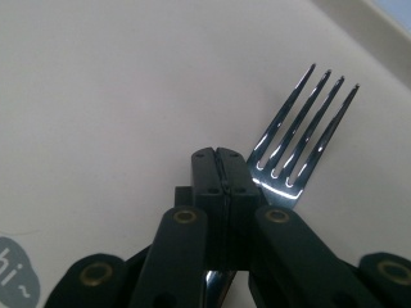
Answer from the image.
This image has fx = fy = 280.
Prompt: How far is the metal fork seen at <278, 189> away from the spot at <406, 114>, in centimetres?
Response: 6.9 centimetres

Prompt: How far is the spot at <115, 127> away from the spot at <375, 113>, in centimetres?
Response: 11.1 centimetres

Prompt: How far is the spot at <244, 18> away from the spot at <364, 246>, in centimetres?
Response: 11.0 centimetres

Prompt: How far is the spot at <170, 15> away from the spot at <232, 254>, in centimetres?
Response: 11.3 centimetres

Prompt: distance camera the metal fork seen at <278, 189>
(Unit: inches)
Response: 3.8 inches

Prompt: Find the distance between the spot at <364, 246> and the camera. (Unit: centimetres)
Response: 10.8 centimetres

